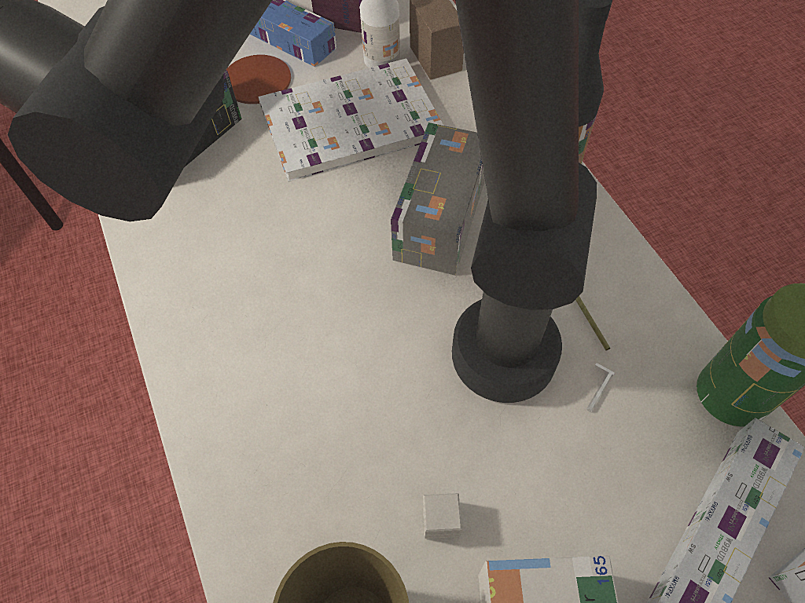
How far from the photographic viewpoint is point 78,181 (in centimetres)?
33.3

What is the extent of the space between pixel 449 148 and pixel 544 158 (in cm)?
31.7

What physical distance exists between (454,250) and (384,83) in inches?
11.03

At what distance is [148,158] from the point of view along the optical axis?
0.311m

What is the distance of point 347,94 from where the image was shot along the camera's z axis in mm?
796

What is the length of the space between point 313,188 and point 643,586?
19.88 inches

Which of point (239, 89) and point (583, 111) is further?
point (239, 89)

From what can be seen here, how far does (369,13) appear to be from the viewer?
2.538ft

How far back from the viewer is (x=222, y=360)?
633mm

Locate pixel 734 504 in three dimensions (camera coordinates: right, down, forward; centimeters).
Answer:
(26.0, 15.9, 51.9)

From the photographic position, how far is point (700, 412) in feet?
1.963

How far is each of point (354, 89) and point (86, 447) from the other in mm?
880

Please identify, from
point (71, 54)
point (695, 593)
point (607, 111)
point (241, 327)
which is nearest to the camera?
point (71, 54)

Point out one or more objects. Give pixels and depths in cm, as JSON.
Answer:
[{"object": "block", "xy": [442, 516], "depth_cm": 52.7}, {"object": "coaster", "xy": [258, 77], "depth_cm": 83.1}]

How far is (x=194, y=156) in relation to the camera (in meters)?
0.764

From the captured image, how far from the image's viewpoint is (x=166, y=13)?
0.904ft

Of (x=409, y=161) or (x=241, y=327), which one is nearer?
(x=241, y=327)

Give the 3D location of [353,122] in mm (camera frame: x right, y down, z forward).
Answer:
(-57, -209, 772)
